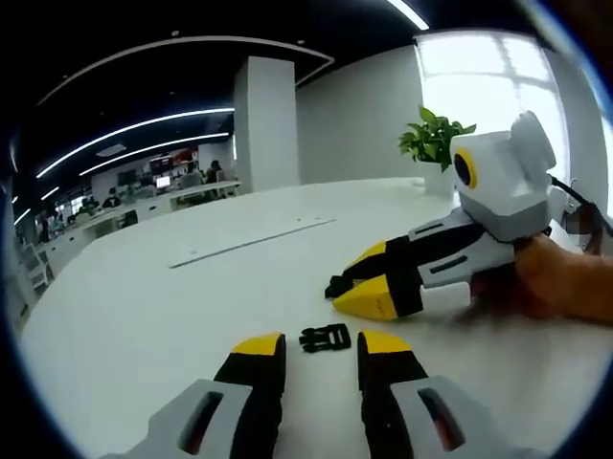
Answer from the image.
> Where in the image do you see the potted plant, and how far from the camera (in inches)? If something is missing from the image, reply 'not visible'.
(436, 143), 23 inches
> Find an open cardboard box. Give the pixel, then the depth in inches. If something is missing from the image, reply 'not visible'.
not visible
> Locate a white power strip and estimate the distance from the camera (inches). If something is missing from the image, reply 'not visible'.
not visible
